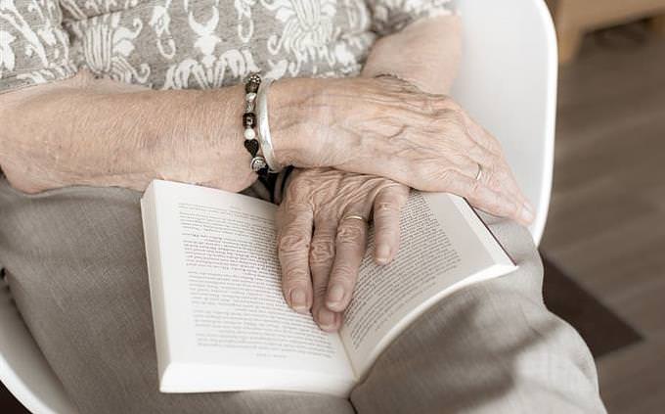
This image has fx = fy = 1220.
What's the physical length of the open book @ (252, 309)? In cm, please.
Estimated 23.4cm.
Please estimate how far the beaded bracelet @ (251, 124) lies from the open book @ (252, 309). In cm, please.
Somewhere around 14.8cm.
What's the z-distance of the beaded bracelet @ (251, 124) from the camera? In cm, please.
Around 85.9cm.
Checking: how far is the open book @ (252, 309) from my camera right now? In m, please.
Somewhere near 0.778m.
